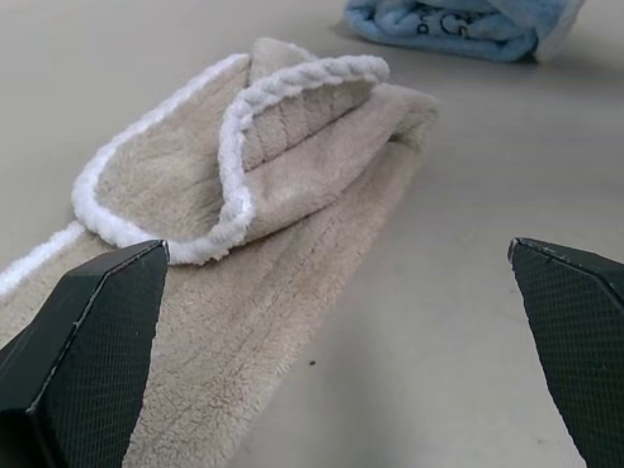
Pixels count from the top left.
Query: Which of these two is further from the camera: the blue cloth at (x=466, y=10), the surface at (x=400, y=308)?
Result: the blue cloth at (x=466, y=10)
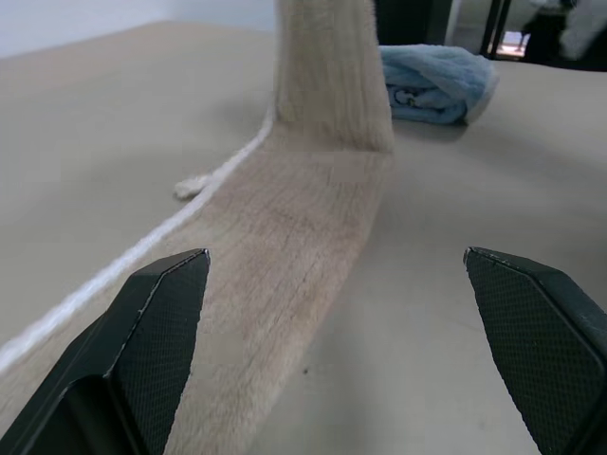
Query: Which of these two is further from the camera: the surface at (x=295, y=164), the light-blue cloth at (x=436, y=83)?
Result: the light-blue cloth at (x=436, y=83)
